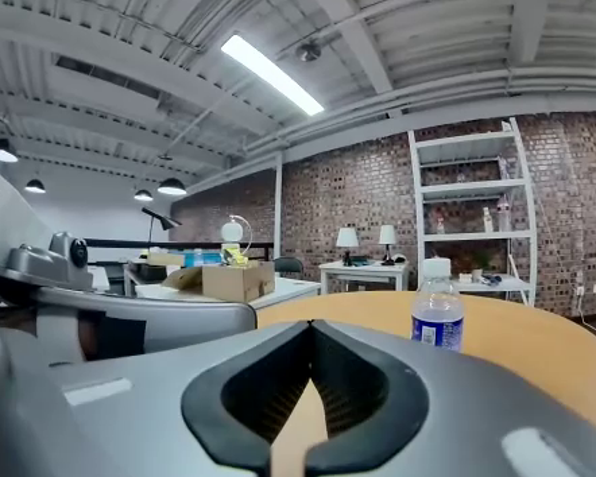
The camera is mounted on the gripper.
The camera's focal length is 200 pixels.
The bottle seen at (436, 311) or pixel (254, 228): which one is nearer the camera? The bottle seen at (436, 311).
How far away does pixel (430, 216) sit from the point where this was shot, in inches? 75.8 in.
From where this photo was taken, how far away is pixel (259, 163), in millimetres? 3585 mm.
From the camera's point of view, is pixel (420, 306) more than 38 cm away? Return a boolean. False
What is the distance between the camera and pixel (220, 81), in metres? 1.987 m.
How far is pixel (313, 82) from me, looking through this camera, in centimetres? 204.1 cm.
